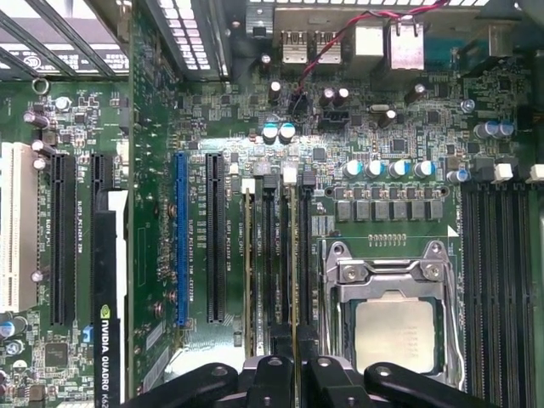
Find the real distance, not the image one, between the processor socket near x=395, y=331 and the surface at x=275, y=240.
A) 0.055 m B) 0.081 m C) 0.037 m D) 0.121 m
B
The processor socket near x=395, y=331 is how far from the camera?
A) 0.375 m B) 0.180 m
B
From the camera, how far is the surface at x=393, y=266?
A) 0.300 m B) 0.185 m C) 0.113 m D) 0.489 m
B
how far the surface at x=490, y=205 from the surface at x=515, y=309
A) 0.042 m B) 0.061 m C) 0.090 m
B
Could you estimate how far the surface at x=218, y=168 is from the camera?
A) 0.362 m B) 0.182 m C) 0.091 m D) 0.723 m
B
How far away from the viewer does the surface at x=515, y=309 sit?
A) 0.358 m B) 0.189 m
B
